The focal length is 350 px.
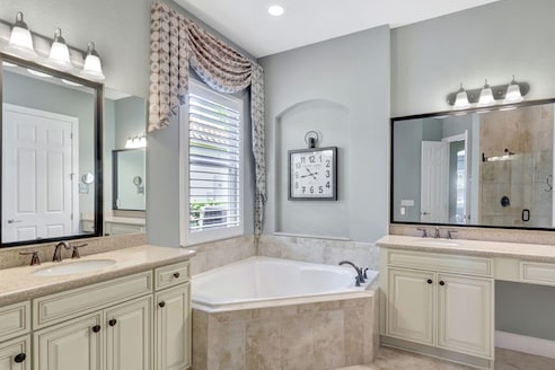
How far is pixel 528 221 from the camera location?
2.78 m

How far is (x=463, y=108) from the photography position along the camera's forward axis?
306 cm

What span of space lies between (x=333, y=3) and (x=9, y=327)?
3.04 meters

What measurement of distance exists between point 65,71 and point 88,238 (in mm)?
1068

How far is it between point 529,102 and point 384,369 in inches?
94.6

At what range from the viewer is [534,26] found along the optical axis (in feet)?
9.21

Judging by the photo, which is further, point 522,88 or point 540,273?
point 522,88

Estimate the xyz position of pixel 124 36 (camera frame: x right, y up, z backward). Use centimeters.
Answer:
(-110, 107, -260)

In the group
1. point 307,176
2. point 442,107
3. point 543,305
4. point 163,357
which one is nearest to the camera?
point 163,357

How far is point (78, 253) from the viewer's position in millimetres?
2210

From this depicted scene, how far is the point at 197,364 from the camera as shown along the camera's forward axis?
91.7 inches

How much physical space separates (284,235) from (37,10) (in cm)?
275

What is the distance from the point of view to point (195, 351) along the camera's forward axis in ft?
7.70

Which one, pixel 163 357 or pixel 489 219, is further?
pixel 489 219

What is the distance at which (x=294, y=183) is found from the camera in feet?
12.7

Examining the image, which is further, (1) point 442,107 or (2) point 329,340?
(1) point 442,107

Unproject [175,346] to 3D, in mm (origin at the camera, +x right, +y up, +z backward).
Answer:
(-659, -1050, -2242)

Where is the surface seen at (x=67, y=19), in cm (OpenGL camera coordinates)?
(-132, 103, -227)

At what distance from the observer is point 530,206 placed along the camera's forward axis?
2.79 metres

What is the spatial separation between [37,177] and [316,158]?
96.8 inches

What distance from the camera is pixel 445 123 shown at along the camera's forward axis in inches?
125

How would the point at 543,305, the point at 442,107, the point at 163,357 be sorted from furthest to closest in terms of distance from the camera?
the point at 442,107 → the point at 543,305 → the point at 163,357

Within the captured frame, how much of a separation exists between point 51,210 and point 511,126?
347 cm
